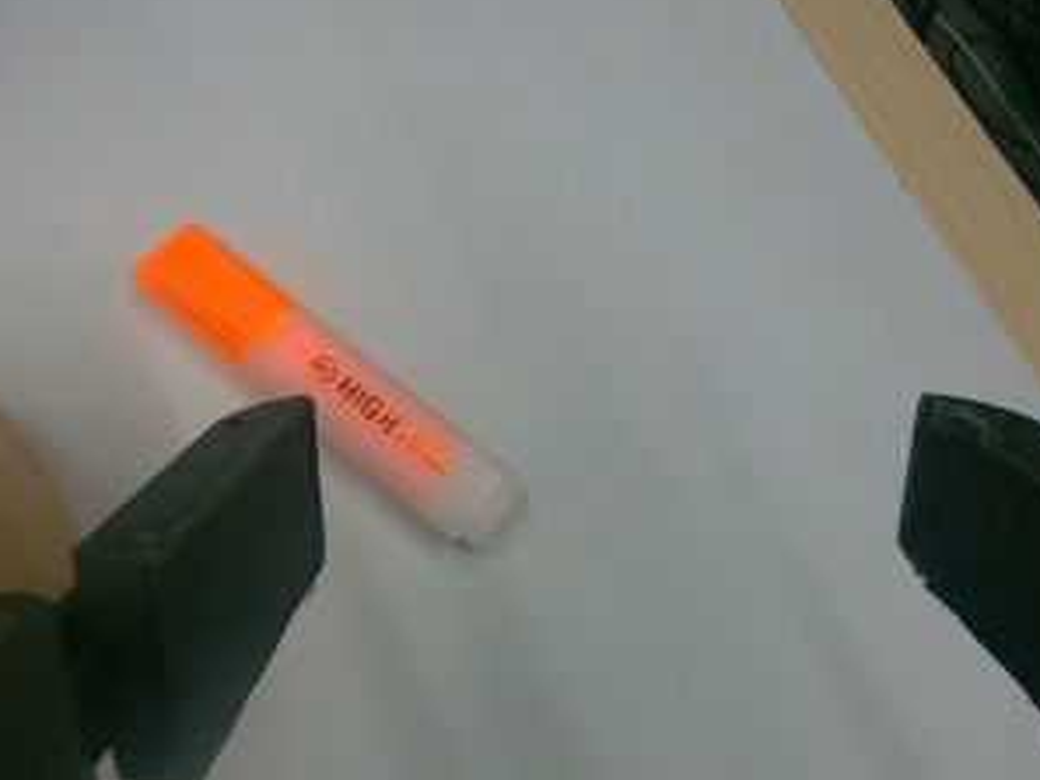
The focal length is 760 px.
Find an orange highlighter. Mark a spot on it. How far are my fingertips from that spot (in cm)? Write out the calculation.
Where the fingertips would meet: at (601, 434), depth ≈ 11.2 cm
Orange highlighter: at (386, 428), depth ≈ 19.8 cm
Ahead = object depth - fingertip depth = 19.8 - 11.2 = 8.6 cm
Right of the fingertips ≈ -4.9 cm
Down from the fingertips ≈ 0.4 cm
Straight-line distance = √(ahead² + right² + down²) = √(8.6² + (-4.9)² + 0.4²) = 9.9 cm
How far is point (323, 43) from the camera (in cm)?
25.8
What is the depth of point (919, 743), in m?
0.222
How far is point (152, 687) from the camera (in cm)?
6.5
